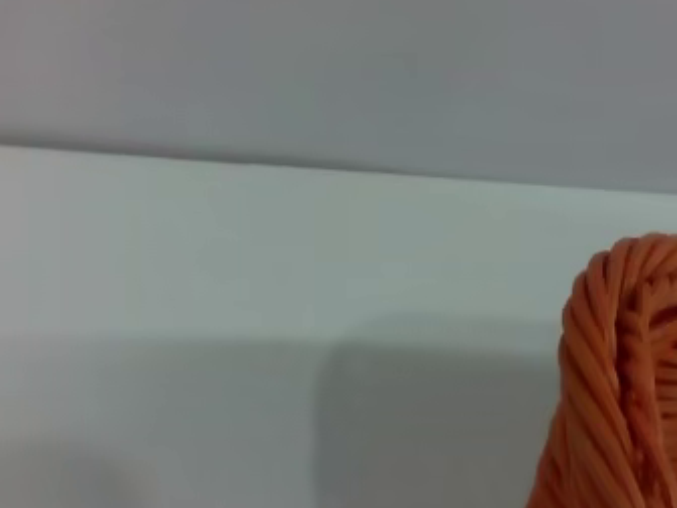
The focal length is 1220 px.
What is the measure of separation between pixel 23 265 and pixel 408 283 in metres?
0.10

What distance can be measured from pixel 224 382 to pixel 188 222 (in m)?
0.05

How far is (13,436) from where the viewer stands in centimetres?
27.9

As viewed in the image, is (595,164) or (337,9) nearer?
(337,9)

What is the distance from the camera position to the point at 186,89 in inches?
12.47

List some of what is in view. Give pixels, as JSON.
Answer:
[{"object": "orange basket", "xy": [621, 416]}]

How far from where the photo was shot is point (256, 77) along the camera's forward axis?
1.040 ft

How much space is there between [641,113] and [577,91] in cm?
2.6

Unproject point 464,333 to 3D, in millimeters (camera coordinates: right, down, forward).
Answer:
(35, 22, 335)

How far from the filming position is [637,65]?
0.34m

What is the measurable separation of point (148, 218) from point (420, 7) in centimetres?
8.9

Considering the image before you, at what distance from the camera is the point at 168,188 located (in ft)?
1.08

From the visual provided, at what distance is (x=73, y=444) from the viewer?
28.1 cm

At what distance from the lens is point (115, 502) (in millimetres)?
277

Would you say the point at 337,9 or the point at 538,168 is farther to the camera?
the point at 538,168

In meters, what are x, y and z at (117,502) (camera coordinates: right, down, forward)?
(-0.050, 0.056, 0.277)

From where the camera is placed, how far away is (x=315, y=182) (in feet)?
1.14
